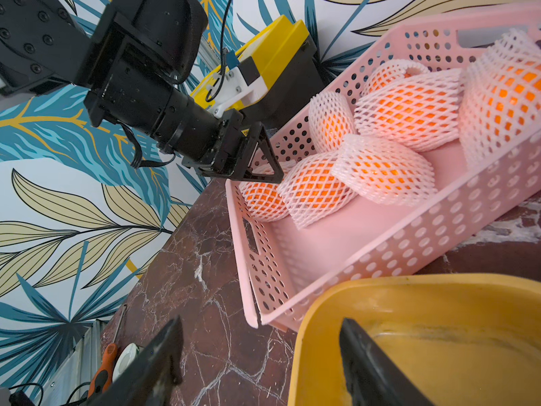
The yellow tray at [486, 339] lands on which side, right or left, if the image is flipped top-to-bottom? right
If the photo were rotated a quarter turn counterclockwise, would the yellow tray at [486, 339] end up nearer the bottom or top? top
